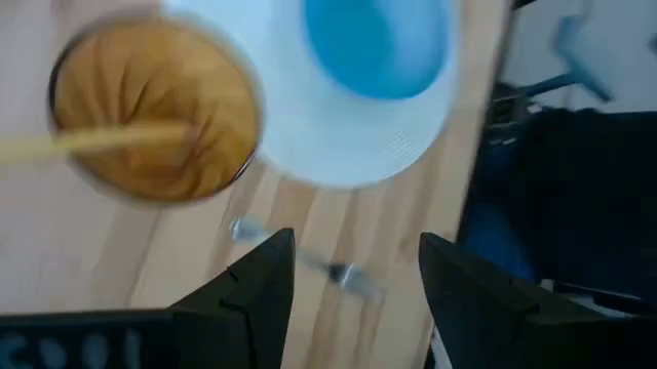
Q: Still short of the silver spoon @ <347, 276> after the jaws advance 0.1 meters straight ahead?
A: Yes.
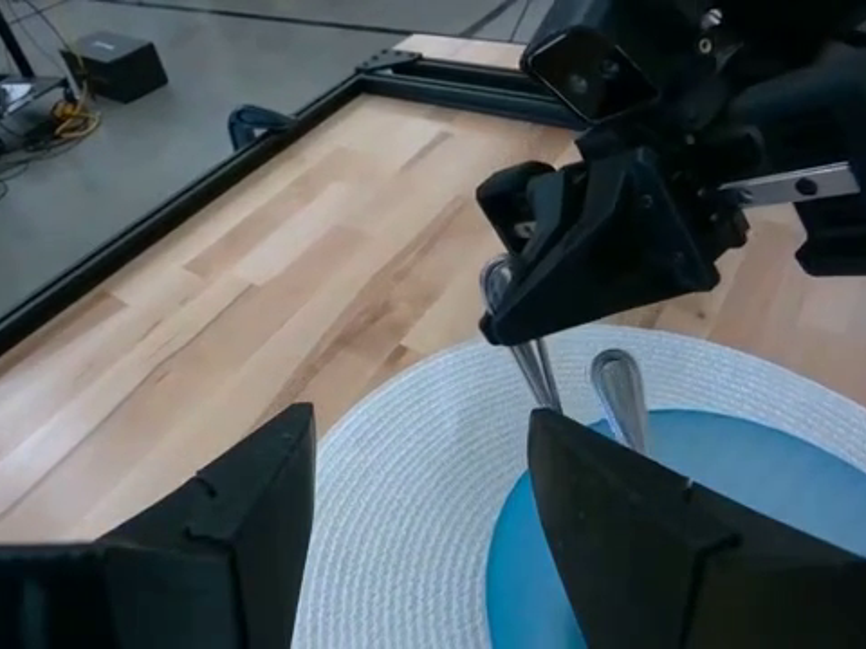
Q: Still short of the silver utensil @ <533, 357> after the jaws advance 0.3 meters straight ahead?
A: No.
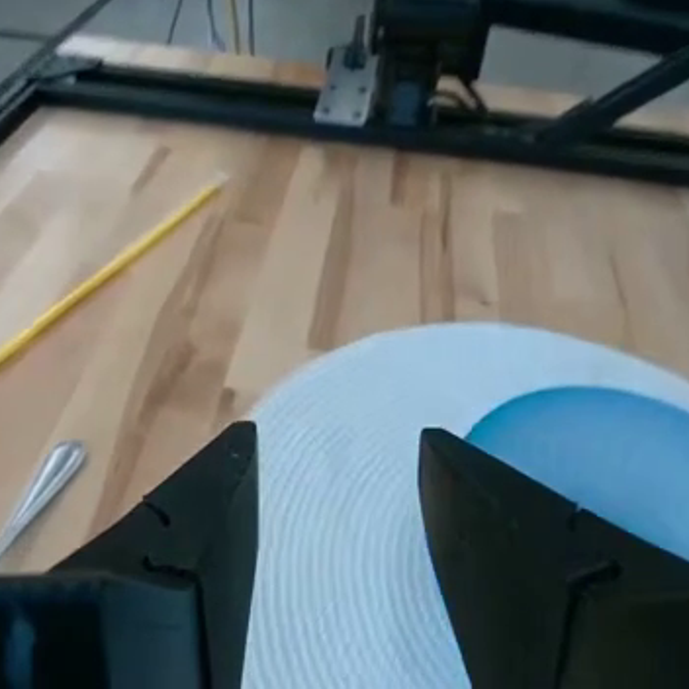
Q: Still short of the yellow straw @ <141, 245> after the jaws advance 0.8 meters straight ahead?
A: No.
